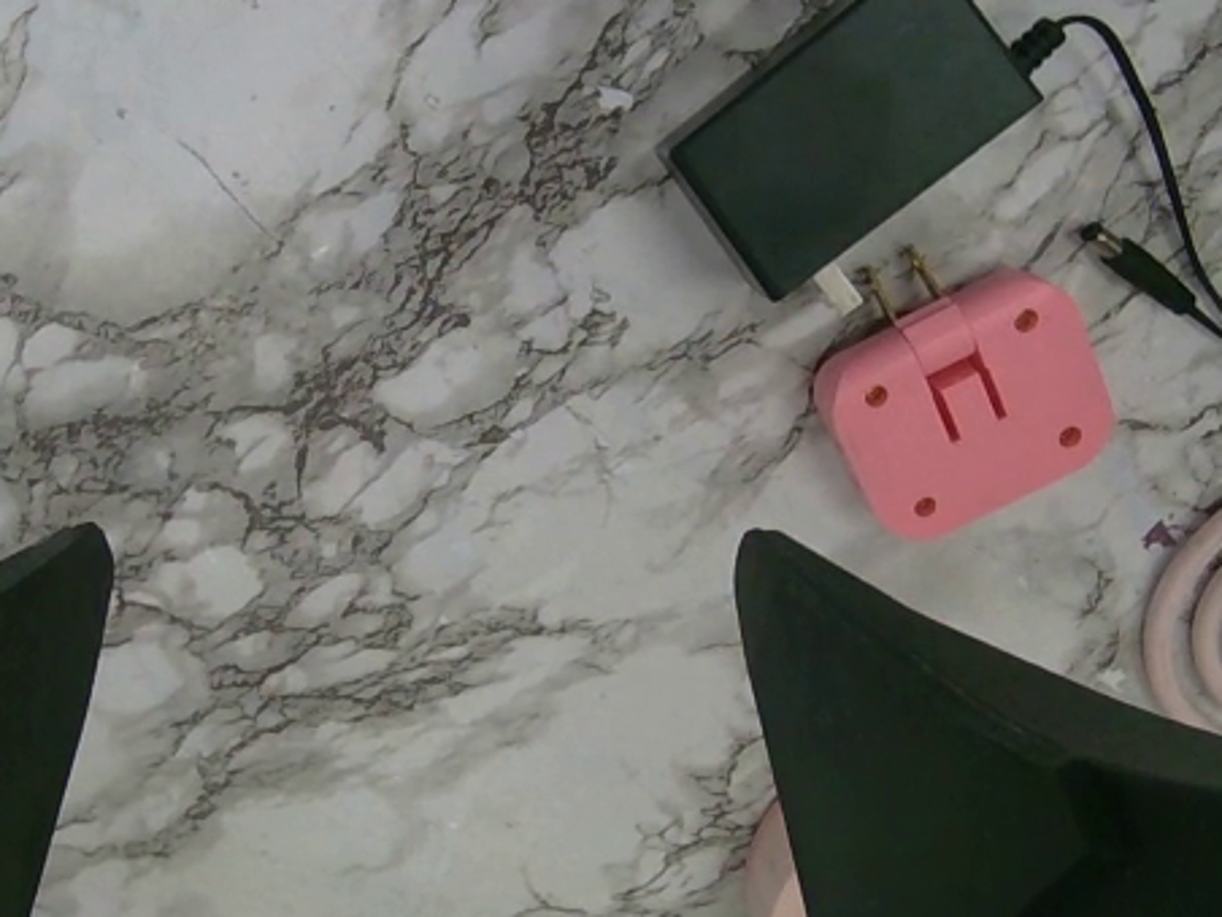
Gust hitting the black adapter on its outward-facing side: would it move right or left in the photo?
left
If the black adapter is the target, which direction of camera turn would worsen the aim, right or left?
left
